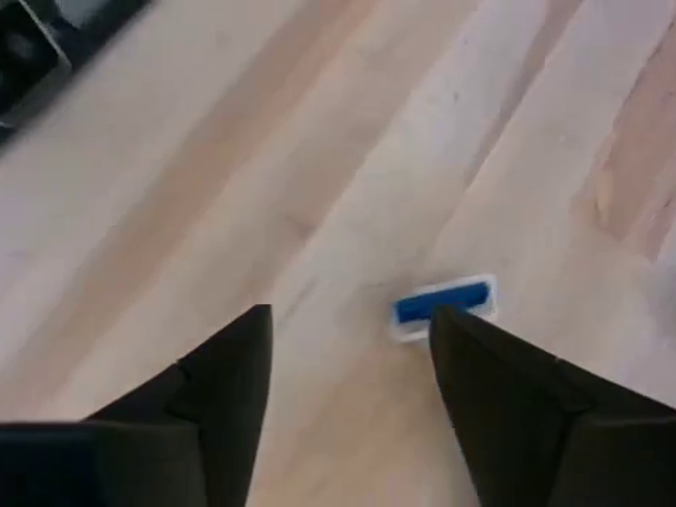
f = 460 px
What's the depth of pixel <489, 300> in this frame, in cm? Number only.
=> 19.3
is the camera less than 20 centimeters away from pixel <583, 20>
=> Nope.
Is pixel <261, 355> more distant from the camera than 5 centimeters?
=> Yep.
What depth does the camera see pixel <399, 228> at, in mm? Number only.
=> 205
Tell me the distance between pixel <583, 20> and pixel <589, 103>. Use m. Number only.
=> 0.054
